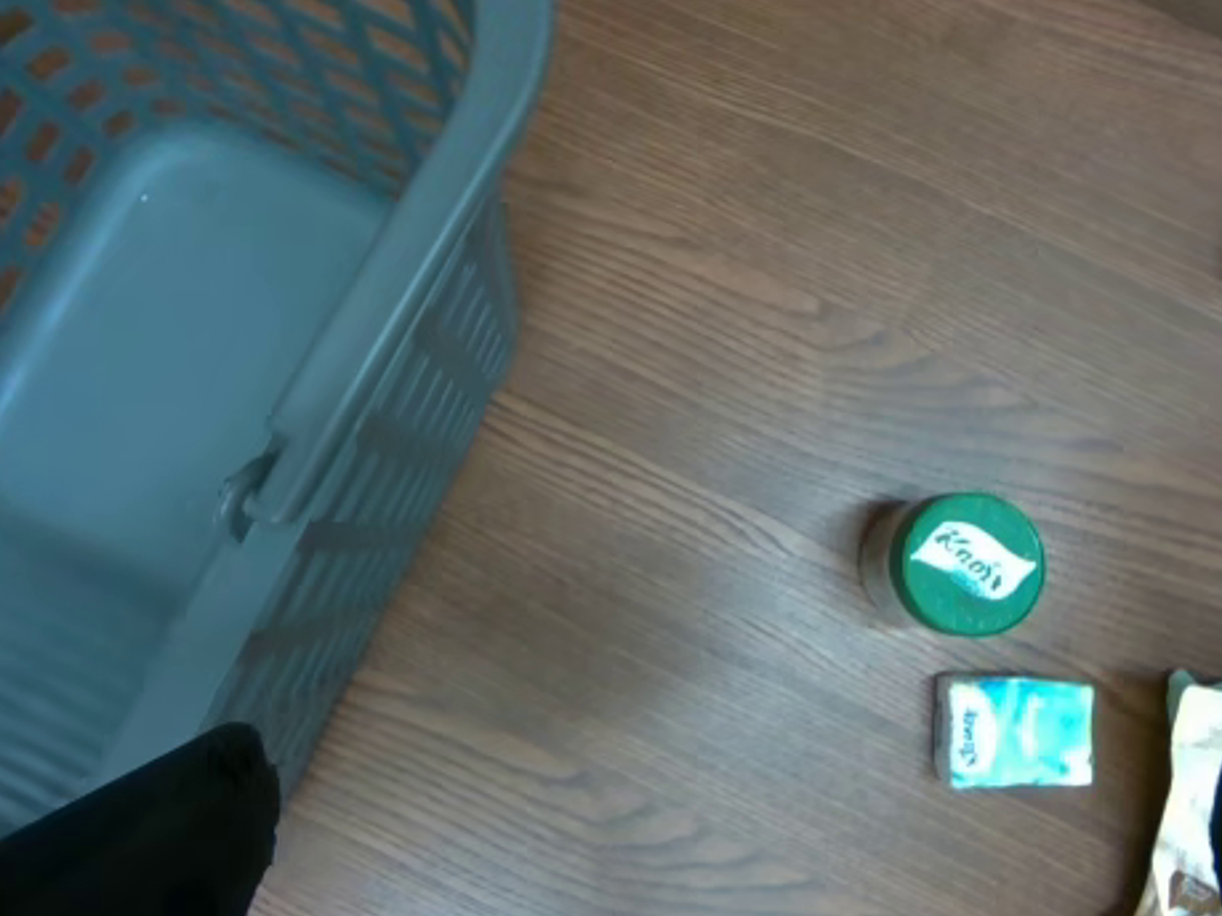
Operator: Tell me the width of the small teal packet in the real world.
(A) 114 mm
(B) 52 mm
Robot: (B) 52 mm
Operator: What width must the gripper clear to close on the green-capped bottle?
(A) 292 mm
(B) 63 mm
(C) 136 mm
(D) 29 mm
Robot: (B) 63 mm
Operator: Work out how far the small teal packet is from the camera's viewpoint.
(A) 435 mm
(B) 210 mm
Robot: (A) 435 mm
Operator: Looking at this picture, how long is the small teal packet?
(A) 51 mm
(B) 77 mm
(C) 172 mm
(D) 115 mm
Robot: (B) 77 mm
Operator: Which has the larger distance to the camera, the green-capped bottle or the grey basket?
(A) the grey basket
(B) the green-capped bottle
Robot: (A) the grey basket
